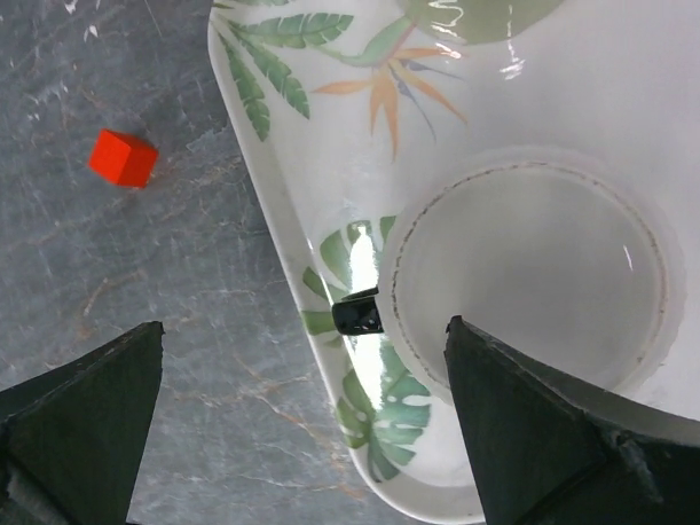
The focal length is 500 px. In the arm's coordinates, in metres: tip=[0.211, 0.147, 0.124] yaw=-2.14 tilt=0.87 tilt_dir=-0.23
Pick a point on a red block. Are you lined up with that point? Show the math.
Red block: pixel (124, 155)
Where the gripper would land if it went straight down: (350, 309)
Offset right in the image ≈ -0.150 m
Offset up in the image ≈ 0.074 m
Image right, in the arm's axes = (cos(yaw), sin(yaw)) = (cos(-2.14), sin(-2.14)) = (-0.539, -0.842)
Image up, in the arm's axes = (-sin(yaw), cos(yaw)) = (0.842, -0.539)
Move = offset right × image right + offset up × image up = -0.150 × (-0.539, -0.842) + 0.074 × (0.842, -0.539) = (0.143, 0.086) m
Goal = tip + move = (0.211, 0.147) + (0.143, 0.086) = (0.354, 0.233) m
Length of the move = √(0.143² + 0.086²) = 0.167 m
Lined up (within 0.02 m)? 0.167 ≥ 0.02, so no
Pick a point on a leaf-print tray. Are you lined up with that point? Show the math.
Leaf-print tray: pixel (646, 85)
Where the gripper would land if it went straight down: (350, 309)
Offset right in the image ≈ 0.109 m
Offset up in the image ≈ 0.091 m
Image right, in the arm's axes = (cos(yaw), sin(yaw)) = (cos(-2.14), sin(-2.14)) = (-0.539, -0.842)
Image up, in the arm's axes = (-sin(yaw), cos(yaw)) = (0.842, -0.539)
Move = offset right × image right + offset up × image up = 0.109 × (-0.539, -0.842) + 0.091 × (0.842, -0.539) = (0.018, -0.141) m
Goal = tip + move = (0.211, 0.147) + (0.018, -0.141) = (0.229, 0.006) m
Length of the move = √(0.018² + (-0.141)²) = 0.142 m
Lined up (within 0.02 m)? 0.142 ≥ 0.02, so no
